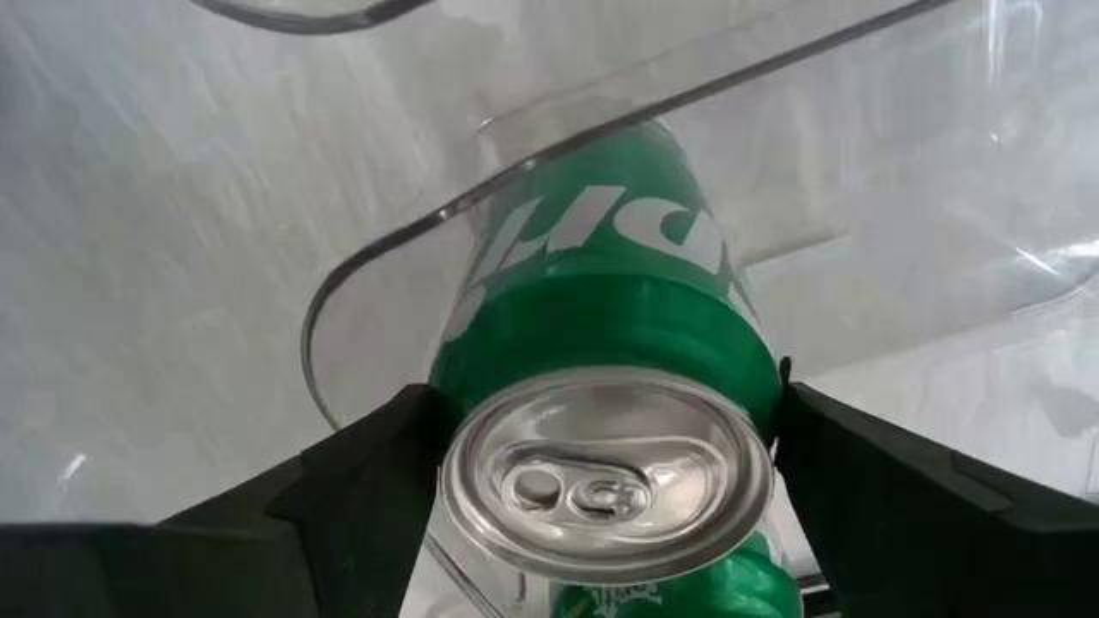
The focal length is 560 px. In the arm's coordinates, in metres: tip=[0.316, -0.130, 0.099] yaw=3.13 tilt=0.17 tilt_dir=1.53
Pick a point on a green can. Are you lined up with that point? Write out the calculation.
Green can: pixel (605, 371)
Where the gripper would land: (615, 406)
Error right in the picture ≈ -0.004 m
Error up in the picture ≈ 0.020 m
Picture right, in the arm's axes = (cos(yaw), sin(yaw)) = (cos(3.13), sin(3.13)) = (-1.000, 0.012)
Picture up, in the arm's axes = (-sin(yaw), cos(yaw)) = (-0.012, -1.000)
Move = error right × picture right + error up × picture up = -0.004 × (-1.000, 0.012) + 0.020 × (-0.012, -1.000) = (0.004, -0.020) m
Goal = tip + move = (0.316, -0.130) + (0.004, -0.020) = (0.320, -0.150) m
Distance to move = √(0.004² + (-0.020)²) = 0.02040 m
Lined up (within 0.02 m)? 0.02040 ≥ 0.02, so no
